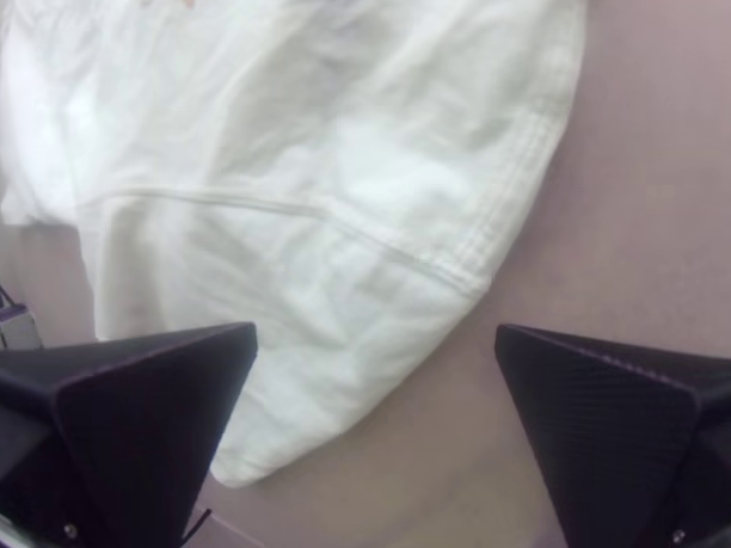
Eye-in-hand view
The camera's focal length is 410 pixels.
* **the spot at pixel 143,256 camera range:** 17.5cm
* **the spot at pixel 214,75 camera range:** 13.9cm
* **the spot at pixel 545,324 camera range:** 12.1cm
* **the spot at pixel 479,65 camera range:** 10.4cm
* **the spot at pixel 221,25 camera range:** 13.3cm
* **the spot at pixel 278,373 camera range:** 17.9cm
